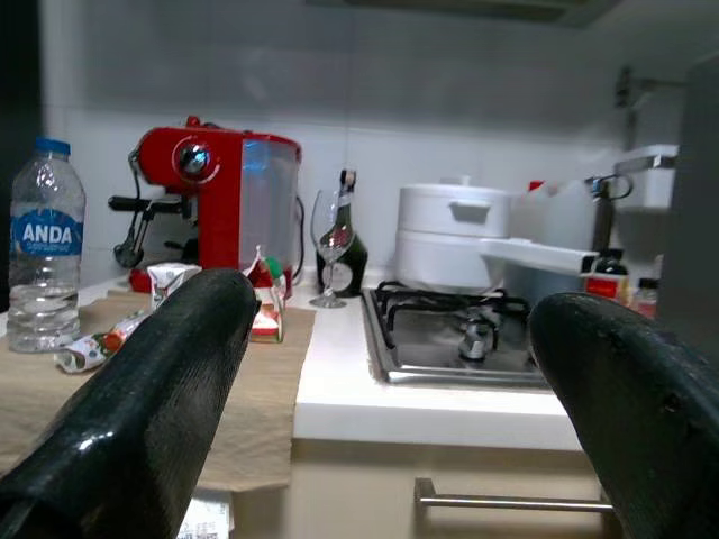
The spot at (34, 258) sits 43.5 centimeters from the camera.
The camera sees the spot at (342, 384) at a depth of 44.0 centimeters.
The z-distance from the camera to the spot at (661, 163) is 80.2 centimeters.
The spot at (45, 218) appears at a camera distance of 43.1 centimeters.
